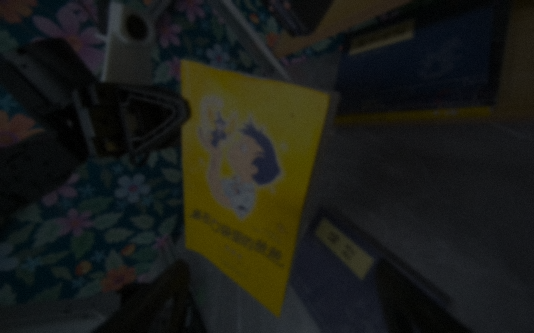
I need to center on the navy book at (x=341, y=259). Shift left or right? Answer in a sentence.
To grasp the navy book at (x=341, y=259), the jaws have to slide right.
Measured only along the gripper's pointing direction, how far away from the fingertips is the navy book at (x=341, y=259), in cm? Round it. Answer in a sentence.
In the gripper's forward direction, the gap from the tips to the navy book at (x=341, y=259) measures 13 centimeters.
